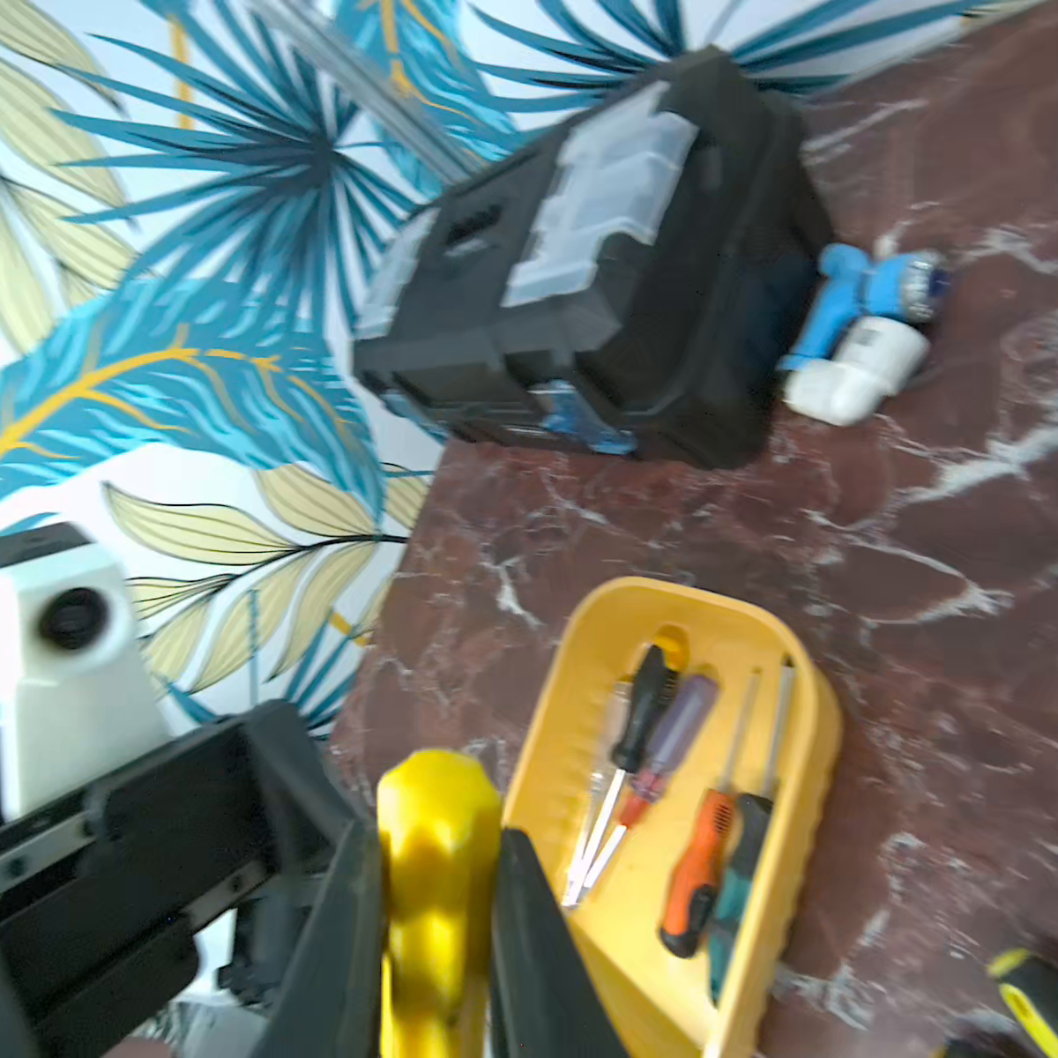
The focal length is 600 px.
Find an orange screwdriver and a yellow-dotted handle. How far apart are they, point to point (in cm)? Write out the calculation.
Orange screwdriver: at (696, 879), depth ≈ 33.0 cm
Yellow-dotted handle: at (437, 799), depth ≈ 7.9 cm
Gap across the image ≈ 20.6 cm
Depth gap = 33.0 - 7.9 = 25.1 cm
Straight-line distance = √(gap across the image² + depth gap²) = √(20.6² + 25.1²) = 32.5 cm
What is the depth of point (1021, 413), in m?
0.311
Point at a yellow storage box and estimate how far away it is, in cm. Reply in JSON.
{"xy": [654, 989], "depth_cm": 34.7}
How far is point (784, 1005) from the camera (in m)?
0.301
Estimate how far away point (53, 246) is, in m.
0.586
